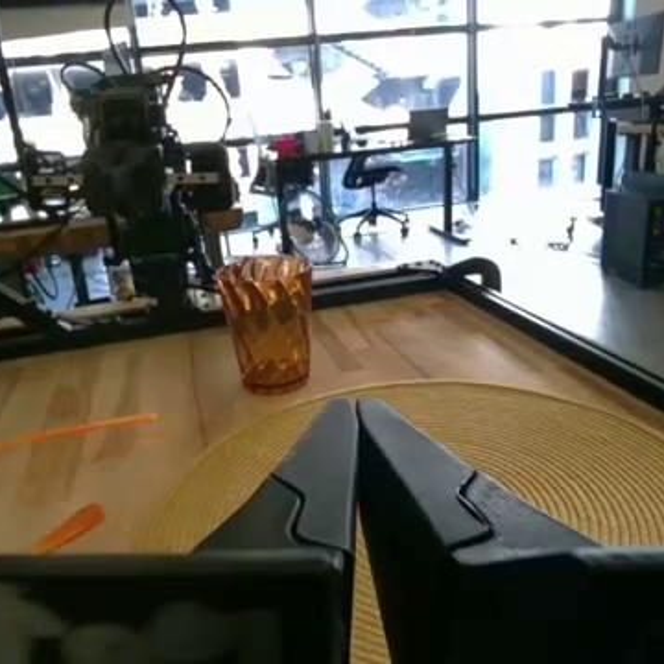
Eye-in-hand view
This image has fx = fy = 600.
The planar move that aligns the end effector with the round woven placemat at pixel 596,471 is 0.18 metres to the right and 0.17 metres down.
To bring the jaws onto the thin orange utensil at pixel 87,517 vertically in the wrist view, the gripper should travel 0.21 metres down.
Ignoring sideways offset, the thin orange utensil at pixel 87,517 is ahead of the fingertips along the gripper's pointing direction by 0.24 metres.
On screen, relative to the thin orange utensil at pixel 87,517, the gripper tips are higher.
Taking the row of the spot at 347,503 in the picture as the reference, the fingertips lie above it.
